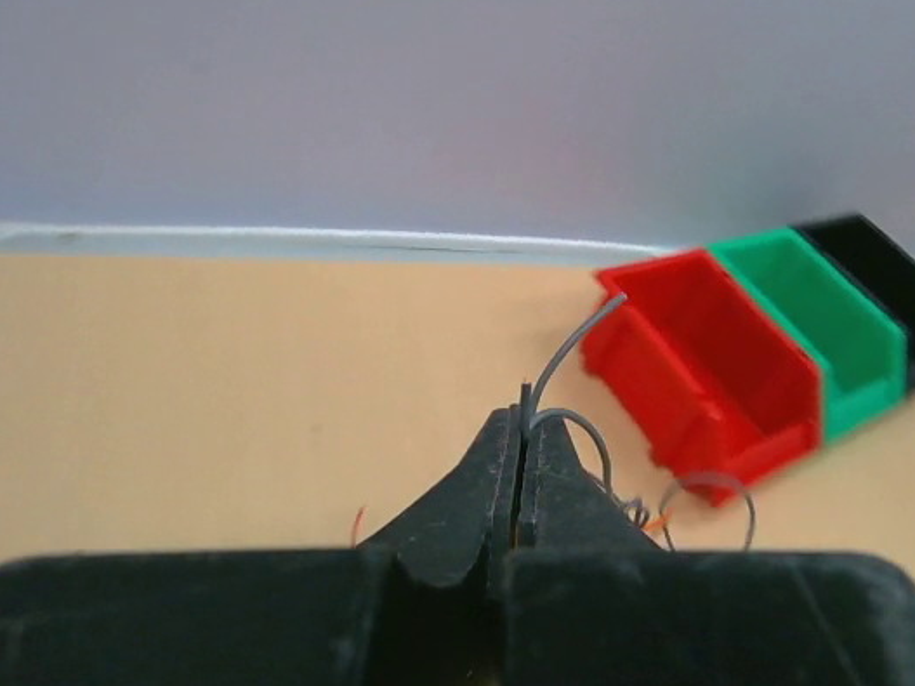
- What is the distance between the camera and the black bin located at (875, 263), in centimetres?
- About 68.2 cm.
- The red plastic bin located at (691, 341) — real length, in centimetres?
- About 18.2 cm.
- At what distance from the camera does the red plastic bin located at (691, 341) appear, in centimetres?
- About 58.1 cm.
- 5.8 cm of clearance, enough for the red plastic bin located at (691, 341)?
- No.
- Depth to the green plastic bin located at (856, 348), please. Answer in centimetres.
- About 59.3 cm.
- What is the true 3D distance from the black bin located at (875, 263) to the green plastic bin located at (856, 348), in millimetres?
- About 137 mm.
